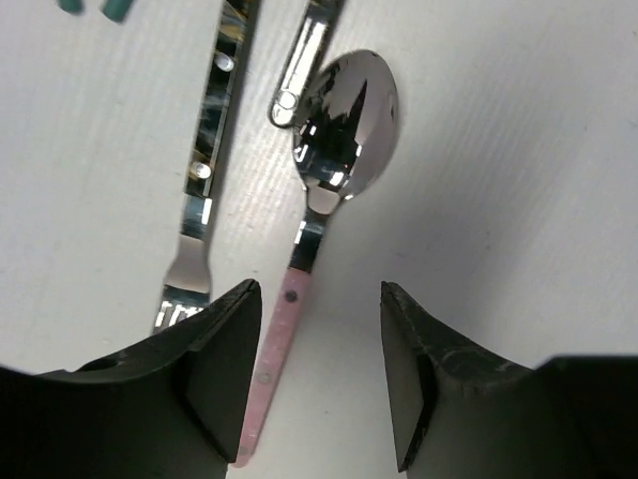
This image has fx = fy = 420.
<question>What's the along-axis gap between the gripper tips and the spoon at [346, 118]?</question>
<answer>about 6.0 centimetres</answer>
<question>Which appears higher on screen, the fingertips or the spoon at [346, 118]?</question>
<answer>the spoon at [346, 118]</answer>
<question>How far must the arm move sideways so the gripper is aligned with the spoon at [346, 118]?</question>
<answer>right by 0.9 centimetres</answer>
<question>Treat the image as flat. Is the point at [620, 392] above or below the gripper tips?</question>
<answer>below</answer>
